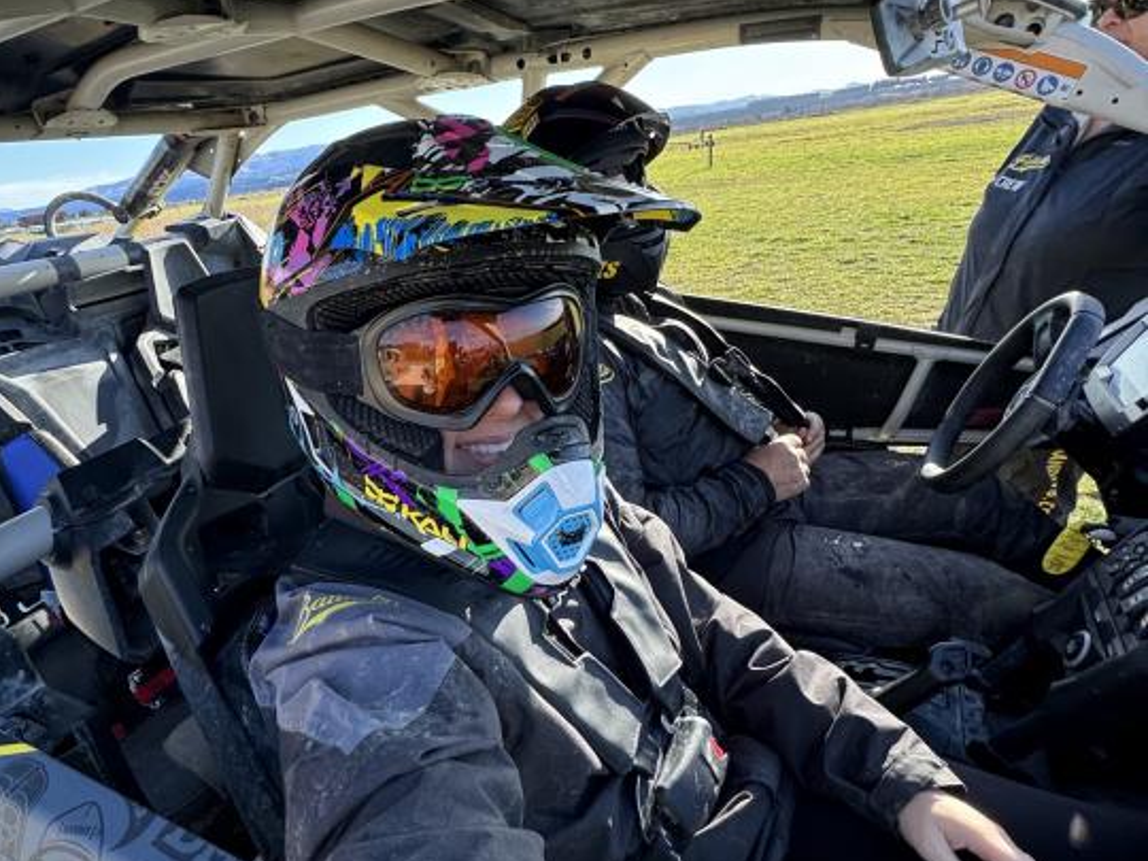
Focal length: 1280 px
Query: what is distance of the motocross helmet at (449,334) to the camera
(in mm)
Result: About 928mm
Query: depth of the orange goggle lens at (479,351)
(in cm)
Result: About 93.8cm
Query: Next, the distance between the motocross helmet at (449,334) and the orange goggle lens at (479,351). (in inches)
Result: About 1.0in
